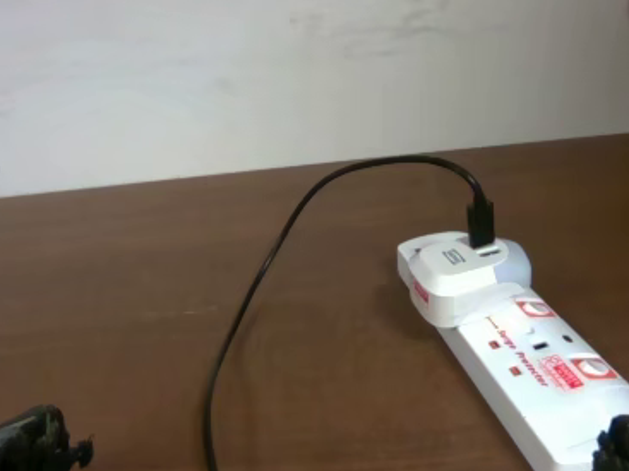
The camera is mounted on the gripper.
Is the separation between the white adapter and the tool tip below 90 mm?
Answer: Nope
